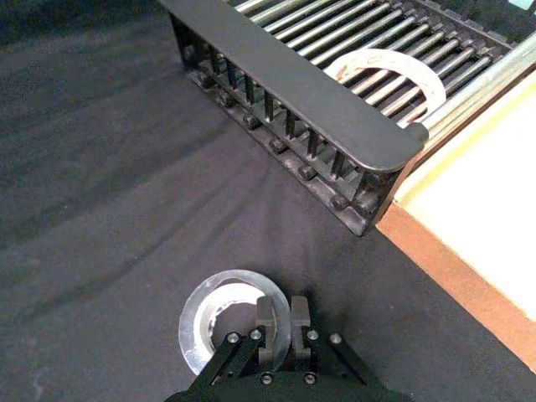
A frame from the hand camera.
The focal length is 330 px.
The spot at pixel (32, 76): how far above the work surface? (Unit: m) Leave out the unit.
0.000

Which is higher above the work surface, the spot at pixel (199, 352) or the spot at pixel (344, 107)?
spot at pixel (344, 107)

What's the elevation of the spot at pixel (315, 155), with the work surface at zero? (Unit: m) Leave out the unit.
0.023

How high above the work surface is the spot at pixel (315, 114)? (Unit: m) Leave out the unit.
0.087

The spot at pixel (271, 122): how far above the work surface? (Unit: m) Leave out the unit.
0.020

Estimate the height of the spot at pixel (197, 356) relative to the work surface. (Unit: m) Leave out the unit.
0.019

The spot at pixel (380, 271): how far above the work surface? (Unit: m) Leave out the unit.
0.000

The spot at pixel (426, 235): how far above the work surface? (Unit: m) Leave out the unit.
0.031

